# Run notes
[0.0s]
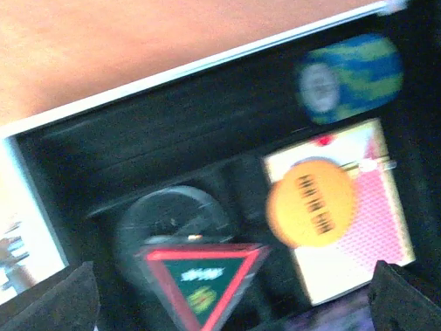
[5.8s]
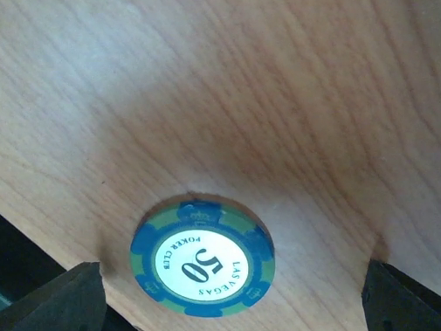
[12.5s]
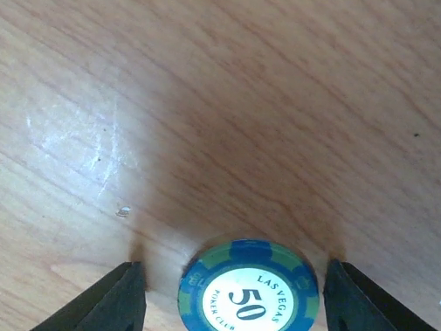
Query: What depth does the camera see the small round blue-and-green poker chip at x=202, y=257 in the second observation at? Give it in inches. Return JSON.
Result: {"value_in": 3.6}
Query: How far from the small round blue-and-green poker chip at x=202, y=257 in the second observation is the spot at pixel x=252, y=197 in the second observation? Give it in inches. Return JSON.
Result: {"value_in": 0.9}
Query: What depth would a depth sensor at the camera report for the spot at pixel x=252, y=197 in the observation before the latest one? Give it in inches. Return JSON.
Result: {"value_in": 3.4}
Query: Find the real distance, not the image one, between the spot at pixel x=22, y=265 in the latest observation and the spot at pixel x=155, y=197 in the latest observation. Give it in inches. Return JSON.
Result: {"value_in": 1.8}
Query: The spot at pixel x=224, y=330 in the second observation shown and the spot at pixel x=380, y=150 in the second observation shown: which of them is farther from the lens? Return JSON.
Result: {"value": "spot at pixel x=224, y=330 in the second observation shown"}
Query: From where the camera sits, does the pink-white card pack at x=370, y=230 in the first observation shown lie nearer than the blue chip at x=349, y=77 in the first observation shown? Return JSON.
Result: {"value": false}
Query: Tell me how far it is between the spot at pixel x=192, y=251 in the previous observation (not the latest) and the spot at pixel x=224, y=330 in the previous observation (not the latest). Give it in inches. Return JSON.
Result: {"value_in": 1.4}
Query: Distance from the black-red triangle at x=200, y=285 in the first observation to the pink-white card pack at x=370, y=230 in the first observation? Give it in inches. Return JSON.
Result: {"value_in": 4.1}
